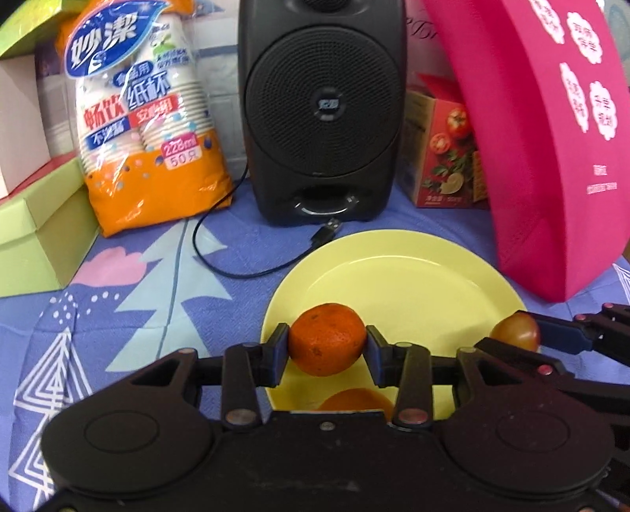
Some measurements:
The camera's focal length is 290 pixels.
Camera-to-pixel (491, 64) range in centimetres? Reply in plain English.
It's roughly 18.7 centimetres from the lens.
Camera-to-pixel (522, 152) range in centimetres? Reply in plain English.
It's roughly 19.9 centimetres from the lens.
Camera-to-pixel (246, 466) range in centimetres? Reply in plain English.
It's roughly 4.5 centimetres from the lens.
Camera-to-pixel (176, 361) range in centimetres? Reply in plain English.
It's roughly 8.2 centimetres from the lens.
